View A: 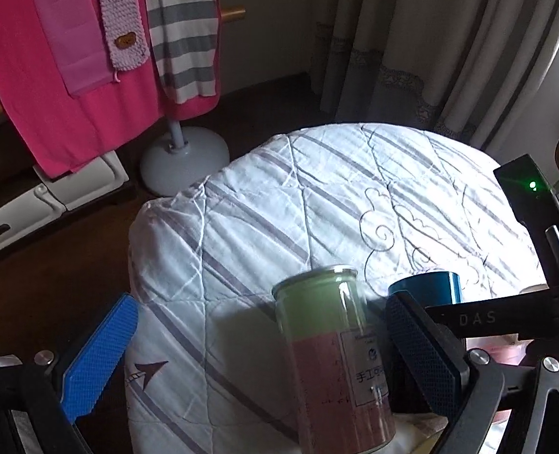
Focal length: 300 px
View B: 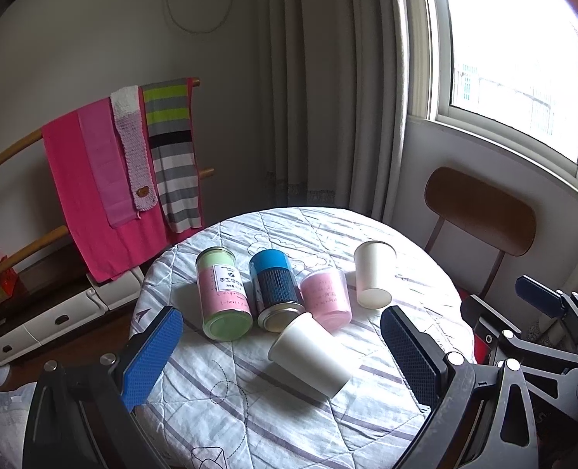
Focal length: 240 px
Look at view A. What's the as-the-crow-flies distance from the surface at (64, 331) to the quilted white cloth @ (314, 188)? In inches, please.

42.0 inches

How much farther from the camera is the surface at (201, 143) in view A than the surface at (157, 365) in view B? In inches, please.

41.9 inches

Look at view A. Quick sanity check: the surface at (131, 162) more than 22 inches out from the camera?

Yes

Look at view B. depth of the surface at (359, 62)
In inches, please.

27.3 inches

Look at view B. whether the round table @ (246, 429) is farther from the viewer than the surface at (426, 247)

No

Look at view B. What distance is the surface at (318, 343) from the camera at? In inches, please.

9.0 inches

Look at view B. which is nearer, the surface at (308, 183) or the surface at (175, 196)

The surface at (175, 196)

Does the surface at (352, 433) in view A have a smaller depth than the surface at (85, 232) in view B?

Yes

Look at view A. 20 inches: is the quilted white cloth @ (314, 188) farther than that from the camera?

No

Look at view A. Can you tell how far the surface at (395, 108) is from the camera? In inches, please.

38.8 inches

